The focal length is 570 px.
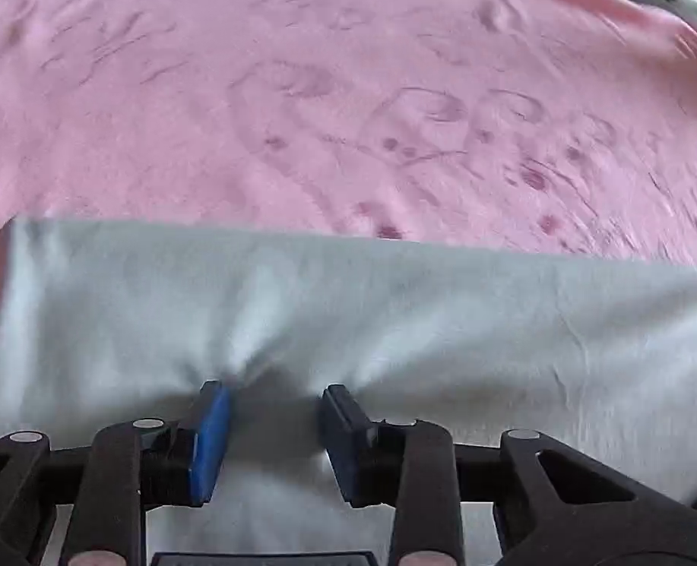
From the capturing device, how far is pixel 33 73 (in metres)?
0.221

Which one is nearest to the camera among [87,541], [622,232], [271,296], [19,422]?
[87,541]

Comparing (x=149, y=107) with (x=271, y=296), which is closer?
(x=271, y=296)

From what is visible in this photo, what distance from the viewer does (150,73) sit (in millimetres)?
237

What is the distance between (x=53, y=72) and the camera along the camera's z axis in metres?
0.225

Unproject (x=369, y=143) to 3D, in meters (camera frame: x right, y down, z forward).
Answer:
(0.010, -0.061, 0.245)

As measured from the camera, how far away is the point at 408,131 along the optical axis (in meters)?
0.256

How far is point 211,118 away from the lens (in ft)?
0.755

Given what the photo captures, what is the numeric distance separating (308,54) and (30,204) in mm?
157

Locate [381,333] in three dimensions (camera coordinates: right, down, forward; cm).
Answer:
(1.1, 1.7, 19.4)

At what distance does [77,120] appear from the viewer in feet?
0.698

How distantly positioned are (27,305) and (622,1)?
513 mm

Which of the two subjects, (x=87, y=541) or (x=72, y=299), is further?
(x=72, y=299)

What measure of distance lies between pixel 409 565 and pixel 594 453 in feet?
0.508

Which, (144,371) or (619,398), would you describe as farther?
(619,398)

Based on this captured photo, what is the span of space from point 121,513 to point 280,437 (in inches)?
3.73

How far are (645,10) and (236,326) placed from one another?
48.7 centimetres

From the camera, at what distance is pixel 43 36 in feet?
0.777

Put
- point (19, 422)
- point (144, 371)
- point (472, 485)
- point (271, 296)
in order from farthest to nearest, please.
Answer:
point (271, 296), point (144, 371), point (19, 422), point (472, 485)

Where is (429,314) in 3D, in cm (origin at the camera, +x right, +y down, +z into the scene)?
(3.0, 1.2, 20.4)

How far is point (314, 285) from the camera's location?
0.647 ft

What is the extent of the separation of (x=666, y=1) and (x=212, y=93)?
2182mm

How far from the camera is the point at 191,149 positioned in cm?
21.8
